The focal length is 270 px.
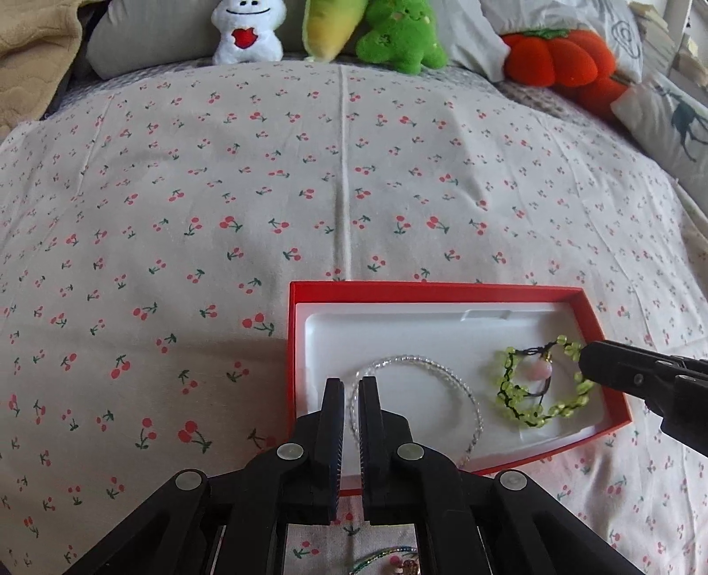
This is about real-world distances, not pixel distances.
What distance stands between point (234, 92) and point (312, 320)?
0.306 meters

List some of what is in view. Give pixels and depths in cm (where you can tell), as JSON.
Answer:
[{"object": "clear bead bracelet", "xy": [461, 385]}, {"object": "red box", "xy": [443, 292], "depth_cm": 16.2}]

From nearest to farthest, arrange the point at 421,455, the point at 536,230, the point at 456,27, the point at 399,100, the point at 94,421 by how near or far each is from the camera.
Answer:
1. the point at 421,455
2. the point at 94,421
3. the point at 536,230
4. the point at 399,100
5. the point at 456,27

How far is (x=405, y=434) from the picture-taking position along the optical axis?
0.085 m

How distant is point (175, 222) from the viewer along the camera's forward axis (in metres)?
0.225

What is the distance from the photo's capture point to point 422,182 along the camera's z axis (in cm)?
28.5

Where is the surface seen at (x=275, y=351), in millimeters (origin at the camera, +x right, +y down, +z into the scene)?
(-45, 31, 184)

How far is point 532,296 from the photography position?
0.172 meters

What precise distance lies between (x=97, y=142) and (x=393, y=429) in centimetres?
43.2

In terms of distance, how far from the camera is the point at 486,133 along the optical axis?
0.329 meters

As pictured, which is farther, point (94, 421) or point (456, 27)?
point (456, 27)

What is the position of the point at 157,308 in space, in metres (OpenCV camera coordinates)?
(-0.128, 0.007, 0.186)

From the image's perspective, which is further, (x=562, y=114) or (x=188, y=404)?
(x=562, y=114)

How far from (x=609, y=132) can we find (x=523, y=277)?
2.064ft

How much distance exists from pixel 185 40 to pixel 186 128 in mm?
360

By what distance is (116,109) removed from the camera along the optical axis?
0.907ft

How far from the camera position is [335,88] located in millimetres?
322

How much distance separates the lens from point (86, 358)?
0.513 ft
